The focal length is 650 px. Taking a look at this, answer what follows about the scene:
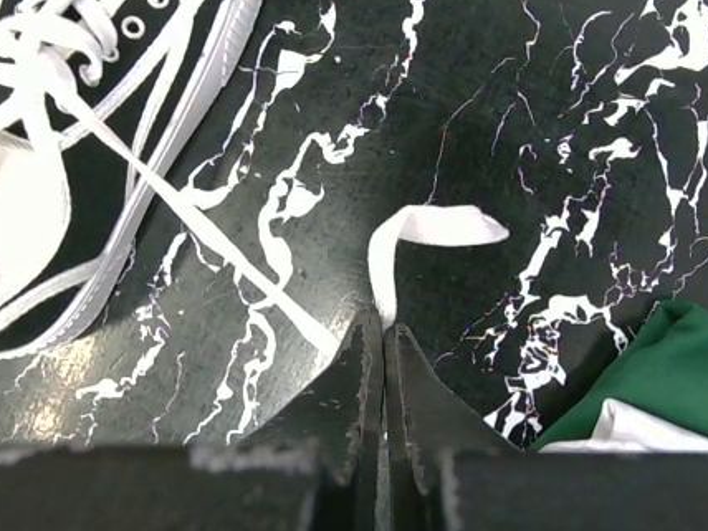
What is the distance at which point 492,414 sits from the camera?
0.292 ft

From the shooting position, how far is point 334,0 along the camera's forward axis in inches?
11.84

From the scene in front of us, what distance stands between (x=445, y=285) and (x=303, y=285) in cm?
6.7

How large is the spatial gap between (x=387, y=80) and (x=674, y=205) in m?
0.147

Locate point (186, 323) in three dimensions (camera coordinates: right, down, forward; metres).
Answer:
(-0.079, 0.027, 0.314)

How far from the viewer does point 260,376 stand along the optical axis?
12.31 inches

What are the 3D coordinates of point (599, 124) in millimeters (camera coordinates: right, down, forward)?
(115, -66, 295)

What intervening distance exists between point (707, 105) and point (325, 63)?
180 millimetres

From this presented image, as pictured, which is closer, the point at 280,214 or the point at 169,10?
the point at 169,10

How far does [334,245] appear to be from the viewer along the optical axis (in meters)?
0.307

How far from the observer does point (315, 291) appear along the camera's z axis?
1.013ft

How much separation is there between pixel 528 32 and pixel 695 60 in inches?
3.13

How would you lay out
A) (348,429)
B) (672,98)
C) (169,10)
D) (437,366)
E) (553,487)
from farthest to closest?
(672,98) → (169,10) → (437,366) → (348,429) → (553,487)

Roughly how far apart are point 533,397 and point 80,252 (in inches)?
8.30

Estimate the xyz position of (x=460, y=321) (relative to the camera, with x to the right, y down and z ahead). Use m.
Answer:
(0.051, 0.026, 0.305)

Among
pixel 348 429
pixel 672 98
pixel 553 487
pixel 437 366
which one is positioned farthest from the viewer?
pixel 672 98

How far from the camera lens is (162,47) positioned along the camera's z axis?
0.263 metres

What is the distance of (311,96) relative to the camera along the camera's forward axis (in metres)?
0.304

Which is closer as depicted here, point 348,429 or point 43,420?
point 348,429

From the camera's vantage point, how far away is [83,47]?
24.8cm

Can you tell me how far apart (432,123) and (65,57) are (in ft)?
0.508

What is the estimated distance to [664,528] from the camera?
0.102ft
